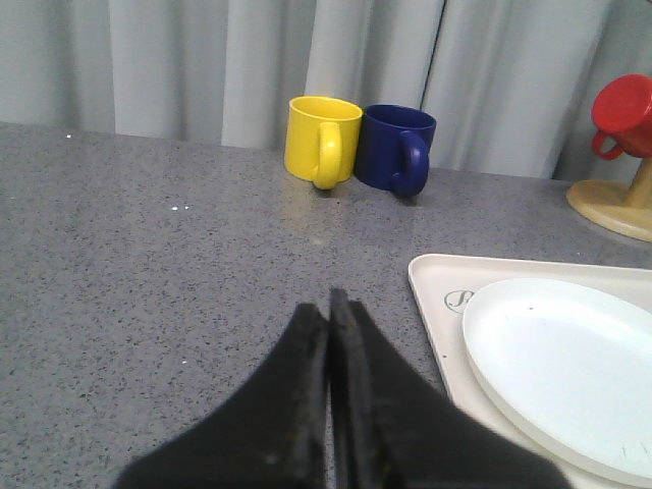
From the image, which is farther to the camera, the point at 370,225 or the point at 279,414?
the point at 370,225

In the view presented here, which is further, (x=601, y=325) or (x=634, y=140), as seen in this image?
(x=634, y=140)

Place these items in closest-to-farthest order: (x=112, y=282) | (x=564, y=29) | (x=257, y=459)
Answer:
(x=257, y=459)
(x=112, y=282)
(x=564, y=29)

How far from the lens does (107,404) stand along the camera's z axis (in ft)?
0.959

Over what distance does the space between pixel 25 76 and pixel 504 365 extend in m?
0.631

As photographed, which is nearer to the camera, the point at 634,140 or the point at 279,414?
the point at 279,414

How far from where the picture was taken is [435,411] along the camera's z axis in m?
0.073

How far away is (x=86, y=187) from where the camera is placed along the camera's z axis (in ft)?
1.693

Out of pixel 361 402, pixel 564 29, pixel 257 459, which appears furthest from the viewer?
pixel 564 29

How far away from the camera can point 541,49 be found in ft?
2.026

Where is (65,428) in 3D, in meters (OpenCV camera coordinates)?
(-0.143, 0.113, 0.276)

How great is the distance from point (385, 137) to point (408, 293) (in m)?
0.218

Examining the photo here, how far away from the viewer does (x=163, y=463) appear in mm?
59

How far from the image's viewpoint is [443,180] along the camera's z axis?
2.141 ft

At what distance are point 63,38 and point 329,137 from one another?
1.176 ft

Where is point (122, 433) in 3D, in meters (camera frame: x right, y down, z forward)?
(-0.113, 0.117, 0.278)

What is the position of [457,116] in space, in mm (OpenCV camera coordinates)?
(174, -140, 666)

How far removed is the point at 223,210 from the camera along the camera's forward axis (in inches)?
20.02

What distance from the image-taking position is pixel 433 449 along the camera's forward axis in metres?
0.063

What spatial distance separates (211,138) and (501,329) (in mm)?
454

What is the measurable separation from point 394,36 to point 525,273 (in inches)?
12.72

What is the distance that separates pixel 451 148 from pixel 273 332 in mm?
430

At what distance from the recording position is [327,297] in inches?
15.95
